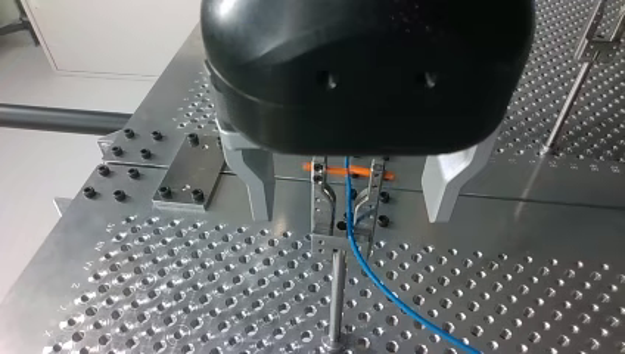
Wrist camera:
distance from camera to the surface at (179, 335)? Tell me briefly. Roughly 32.0 centimeters.
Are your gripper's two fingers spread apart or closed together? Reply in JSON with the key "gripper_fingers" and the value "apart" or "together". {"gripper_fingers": "apart"}
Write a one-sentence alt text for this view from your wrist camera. A black robot gripper with two grey fingers hovers over a perforated metal table, where a blue cable runs through a metal fixture.
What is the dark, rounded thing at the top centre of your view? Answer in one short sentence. It is the black body of your own gripper.
